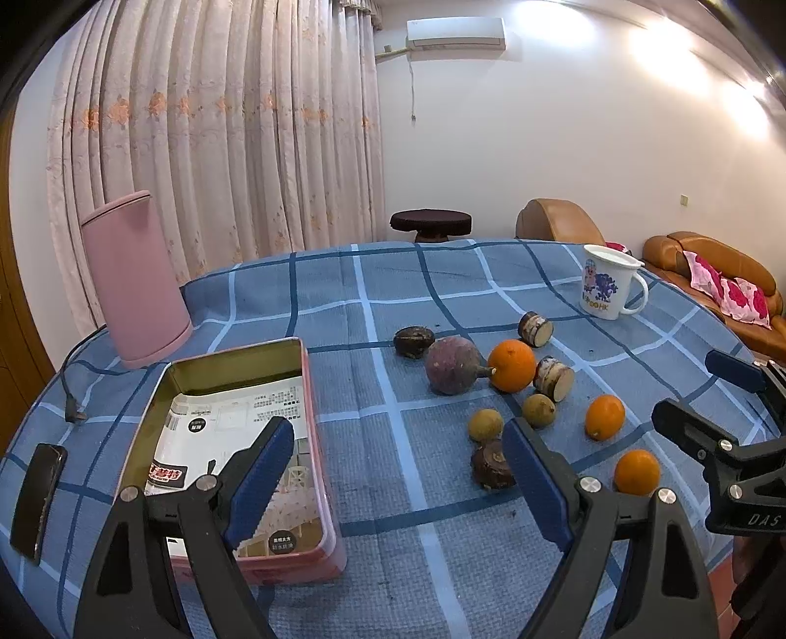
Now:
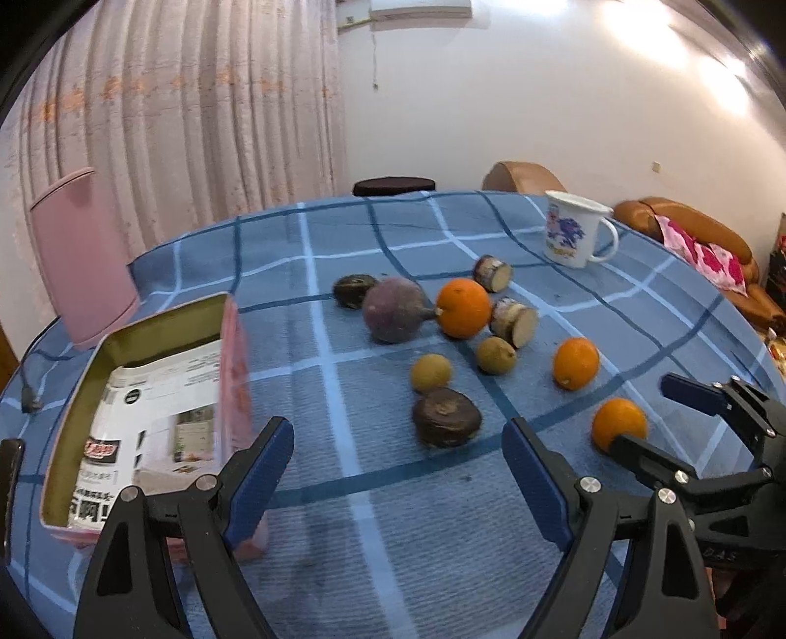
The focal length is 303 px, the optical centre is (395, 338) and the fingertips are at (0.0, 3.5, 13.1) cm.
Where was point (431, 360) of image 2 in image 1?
[486, 414]
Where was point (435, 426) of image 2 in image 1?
[492, 471]
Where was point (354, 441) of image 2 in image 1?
[421, 481]
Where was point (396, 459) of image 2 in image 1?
[456, 497]
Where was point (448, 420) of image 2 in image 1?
[503, 467]
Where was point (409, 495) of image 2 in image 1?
[467, 526]
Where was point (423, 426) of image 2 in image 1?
[481, 471]
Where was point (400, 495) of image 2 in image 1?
[460, 526]
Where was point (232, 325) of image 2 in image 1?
[308, 371]
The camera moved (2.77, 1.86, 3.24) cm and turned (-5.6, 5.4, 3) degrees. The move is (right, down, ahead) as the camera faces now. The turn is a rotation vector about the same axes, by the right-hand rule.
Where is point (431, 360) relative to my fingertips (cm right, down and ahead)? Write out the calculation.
Match in image 1: (486, 414)
Lens distortion: too large to triangulate
Depth by eye ~ 19.2 cm
Right of the camera = (x - centre x) * depth / focal length = (431 - 395) * 19.2 / 303 = 2.3 cm
Down from the camera = (y - centre y) * depth / focal length = (360 - 338) * 19.2 / 303 = 1.4 cm
From the fingertips = (right, down, depth) - fingertips = (2.3, 1.4, 19.2) - (0.0, 3.5, 13.1) = (2.3, -2.1, 6.1) cm
Between the fingers? no
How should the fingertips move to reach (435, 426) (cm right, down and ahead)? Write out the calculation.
Match in image 1: (492, 471)
Lens distortion: too large to triangulate
Depth by eye ~ 14.9 cm
Right of the camera ~ 2.0 cm
Down from the camera ~ 4.5 cm
From the fingertips = (right, down, depth) - fingertips = (2.0, 4.5, 14.9) - (0.0, 3.5, 13.1) = (2.0, 1.0, 1.8) cm
Between the fingers? no
